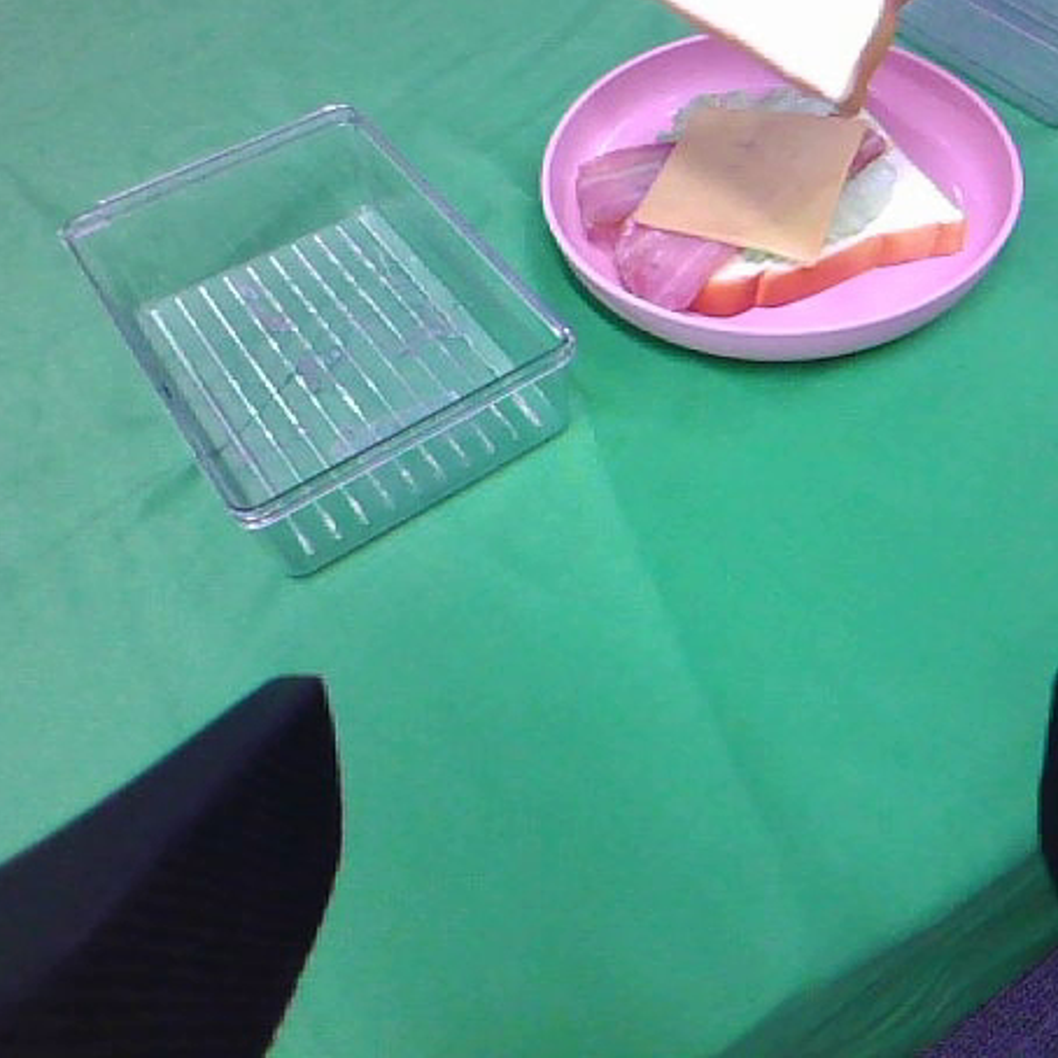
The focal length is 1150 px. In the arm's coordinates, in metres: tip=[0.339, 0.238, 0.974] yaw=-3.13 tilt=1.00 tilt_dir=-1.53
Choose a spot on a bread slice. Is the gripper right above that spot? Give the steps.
Bread slice: pixel (812, 8)
Where the gripper would land: below the image
Gap right in the image ~ 0.040 m
Gap up in the image ~ 0.306 m
Image right, in the arm's axes = (cos(yaw), sin(yaw)) = (cos(-3.13), sin(-3.13)) = (-1.000, -0.012)
Image up, in the arm's axes = (-sin(yaw), cos(yaw)) = (0.012, -1.000)
Move = gap right * image right + gap up * image up = 0.040 * (-1.000, -0.012) + 0.306 * (0.012, -1.000) = (-0.036, -0.306) m
Target = tip + move = (0.339, 0.238) + (-0.036, -0.306) = (0.303, -0.068) m
Length of the move = sqrt((-0.036)**2 + (-0.306)**2) = 0.308 m
Lined up (within 0.02 m)? 0.308 >= 0.02, so no
